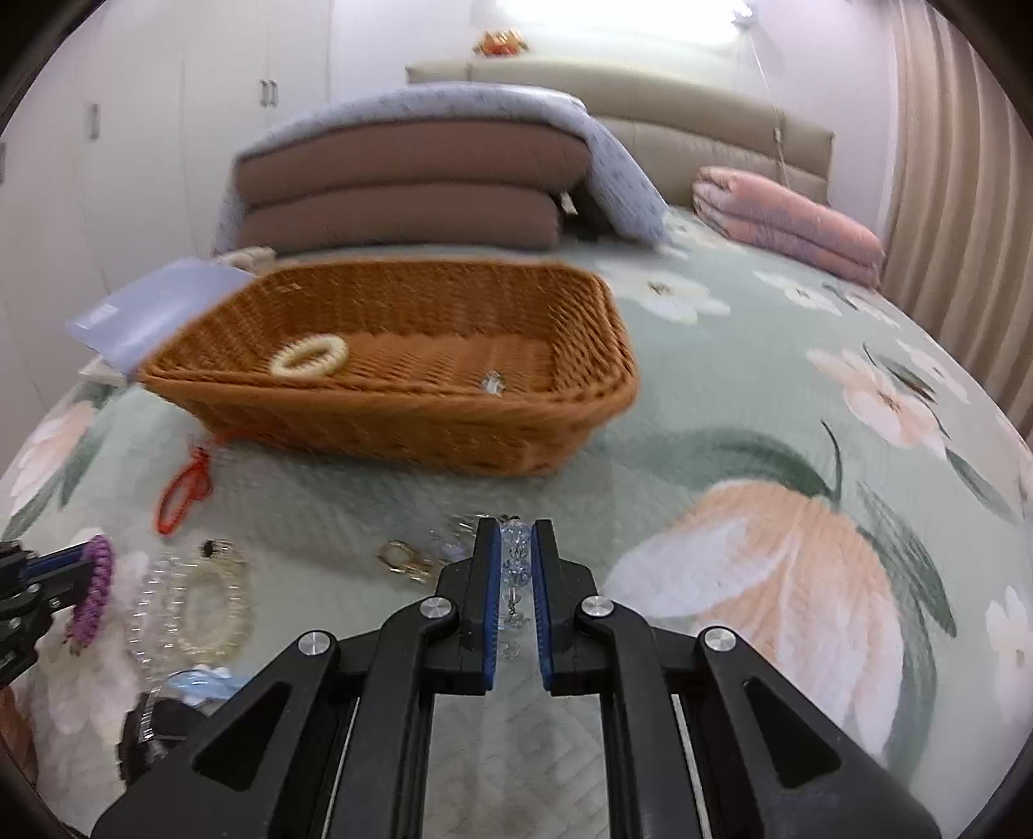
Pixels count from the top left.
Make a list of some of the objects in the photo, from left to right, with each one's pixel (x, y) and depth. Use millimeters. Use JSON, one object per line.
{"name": "red string bracelet", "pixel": [194, 483], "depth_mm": 170}
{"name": "cream beaded bracelet", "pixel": [312, 355], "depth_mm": 252}
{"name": "brown wicker basket", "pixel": [487, 367], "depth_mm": 265}
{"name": "folded brown quilt", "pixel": [494, 214], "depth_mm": 540}
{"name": "folded brown quilt", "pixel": [543, 158], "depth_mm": 499}
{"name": "folded pink blanket", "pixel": [749, 208], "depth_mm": 854}

